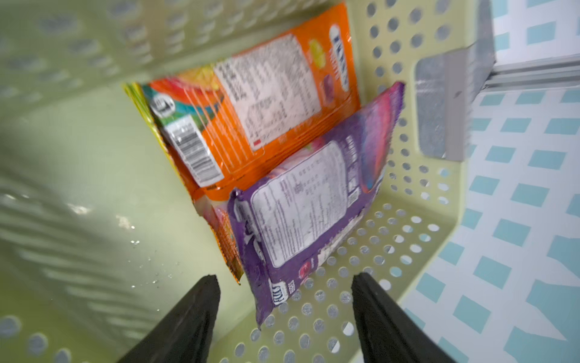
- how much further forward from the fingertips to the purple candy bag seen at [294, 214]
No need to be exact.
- ~29 millimetres
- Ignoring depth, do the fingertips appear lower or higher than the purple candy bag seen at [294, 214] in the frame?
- Lower
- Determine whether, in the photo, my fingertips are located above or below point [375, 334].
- Above
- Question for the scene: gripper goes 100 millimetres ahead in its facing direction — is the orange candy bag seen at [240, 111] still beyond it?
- No
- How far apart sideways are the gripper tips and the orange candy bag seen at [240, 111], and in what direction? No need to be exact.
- Left: 26 millimetres
